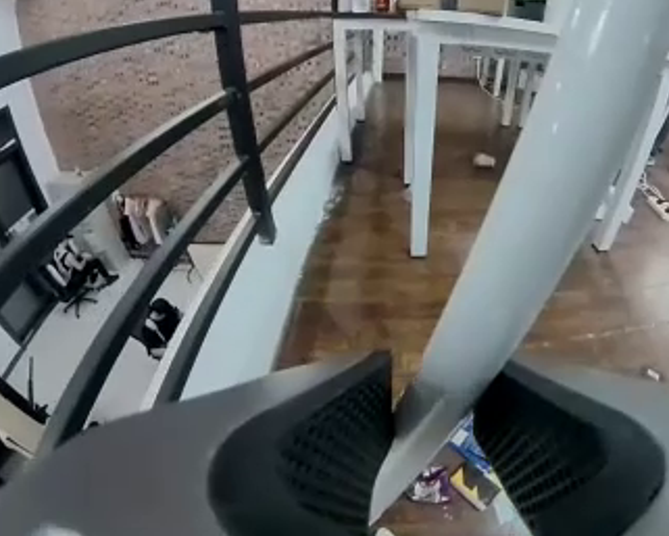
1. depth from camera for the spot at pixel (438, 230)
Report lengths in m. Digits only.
1.148
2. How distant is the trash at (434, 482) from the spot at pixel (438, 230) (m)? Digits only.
0.844
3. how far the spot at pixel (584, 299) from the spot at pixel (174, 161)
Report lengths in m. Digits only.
5.022
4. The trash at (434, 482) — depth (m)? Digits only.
0.577
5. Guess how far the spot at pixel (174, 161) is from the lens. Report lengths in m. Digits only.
4.382
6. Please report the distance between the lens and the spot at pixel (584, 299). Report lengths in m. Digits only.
0.812
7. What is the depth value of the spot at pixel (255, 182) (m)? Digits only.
0.877
